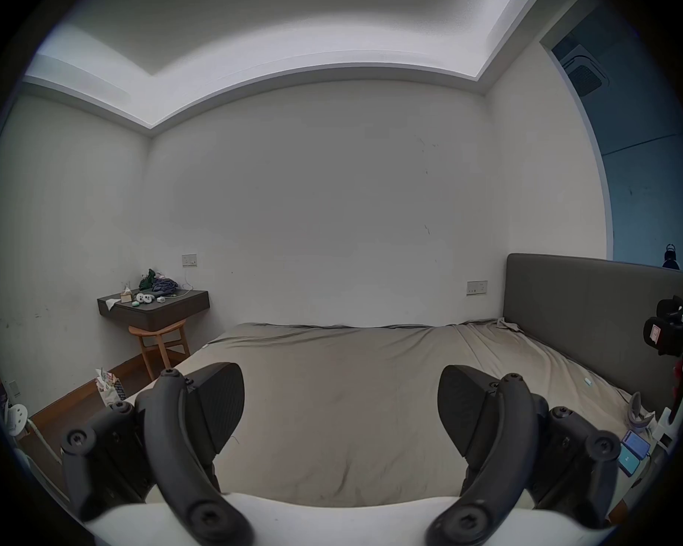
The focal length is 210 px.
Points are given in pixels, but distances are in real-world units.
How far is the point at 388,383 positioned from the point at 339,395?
208 millimetres

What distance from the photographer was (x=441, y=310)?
133.7cm

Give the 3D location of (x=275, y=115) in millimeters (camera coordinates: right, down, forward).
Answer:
(-502, -1195, 1264)

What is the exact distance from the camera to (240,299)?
1438mm

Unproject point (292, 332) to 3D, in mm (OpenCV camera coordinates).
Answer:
(-321, 385, 1318)

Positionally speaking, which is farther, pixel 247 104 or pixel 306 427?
pixel 247 104

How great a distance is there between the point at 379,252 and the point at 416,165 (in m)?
0.653

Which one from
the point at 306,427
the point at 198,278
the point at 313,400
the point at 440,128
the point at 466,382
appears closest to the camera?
the point at 466,382

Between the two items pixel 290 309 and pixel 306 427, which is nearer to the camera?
pixel 306 427

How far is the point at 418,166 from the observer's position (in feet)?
4.044

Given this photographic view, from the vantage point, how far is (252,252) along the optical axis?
54.67 inches

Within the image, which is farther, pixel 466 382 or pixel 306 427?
pixel 306 427

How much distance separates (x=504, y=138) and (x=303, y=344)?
2.027 metres

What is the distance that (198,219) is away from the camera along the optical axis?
1395mm

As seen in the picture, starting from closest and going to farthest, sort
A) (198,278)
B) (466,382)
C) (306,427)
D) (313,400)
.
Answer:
(466,382) < (306,427) < (313,400) < (198,278)

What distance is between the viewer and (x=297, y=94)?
4.032ft

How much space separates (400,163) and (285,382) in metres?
1.406

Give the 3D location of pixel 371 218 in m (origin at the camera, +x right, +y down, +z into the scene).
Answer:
(0.188, -0.344, 1.303)

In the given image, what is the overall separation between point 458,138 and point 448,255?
88.1cm

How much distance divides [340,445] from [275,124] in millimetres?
1854

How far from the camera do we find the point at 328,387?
0.755 metres

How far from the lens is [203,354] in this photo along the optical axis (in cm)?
94.2

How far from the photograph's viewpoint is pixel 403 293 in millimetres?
1343
